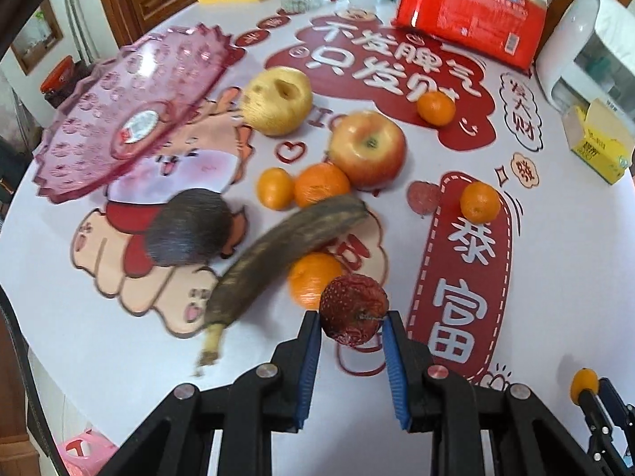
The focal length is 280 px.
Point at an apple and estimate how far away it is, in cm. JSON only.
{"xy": [367, 148], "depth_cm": 20.6}
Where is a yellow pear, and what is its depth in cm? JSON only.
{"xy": [277, 99], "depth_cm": 21.2}
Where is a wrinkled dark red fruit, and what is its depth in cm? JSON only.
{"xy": [355, 309], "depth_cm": 11.8}
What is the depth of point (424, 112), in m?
0.27
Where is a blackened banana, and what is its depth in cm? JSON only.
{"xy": [286, 252], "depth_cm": 18.8}
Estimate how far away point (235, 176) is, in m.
0.24
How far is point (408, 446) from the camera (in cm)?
18.1
